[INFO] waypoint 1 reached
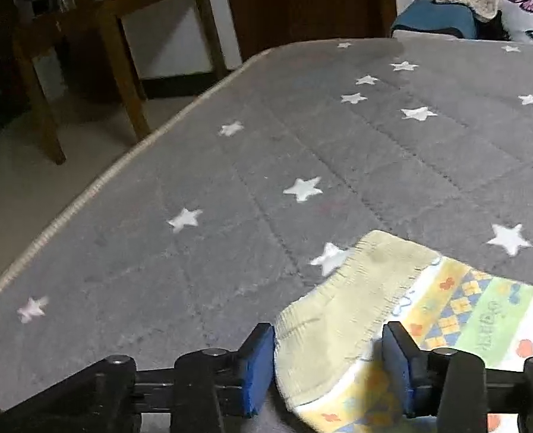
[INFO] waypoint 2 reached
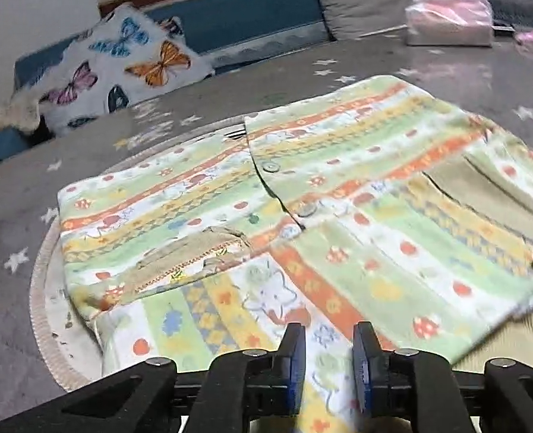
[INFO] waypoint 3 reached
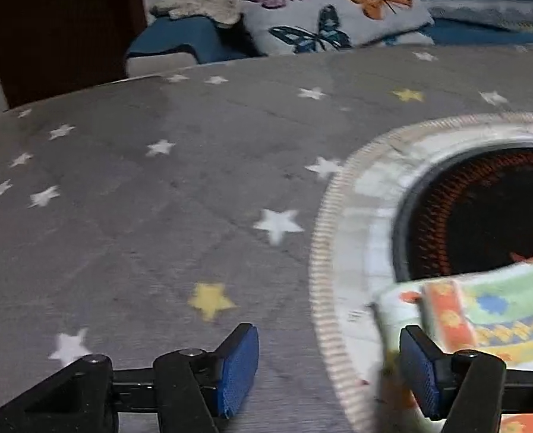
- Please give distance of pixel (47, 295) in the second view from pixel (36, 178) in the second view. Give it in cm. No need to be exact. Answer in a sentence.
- The actual distance between pixel (47, 295) in the second view and pixel (36, 178) in the second view is close to 22 centimeters.
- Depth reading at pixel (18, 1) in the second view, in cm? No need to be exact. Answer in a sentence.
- The camera sees pixel (18, 1) in the second view at a depth of 151 centimeters.
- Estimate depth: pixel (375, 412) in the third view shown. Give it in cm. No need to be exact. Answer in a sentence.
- Pixel (375, 412) in the third view shown sits 15 centimeters from the camera.
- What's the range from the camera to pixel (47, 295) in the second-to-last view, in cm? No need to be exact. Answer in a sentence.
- The camera sees pixel (47, 295) in the second-to-last view at a depth of 26 centimeters.
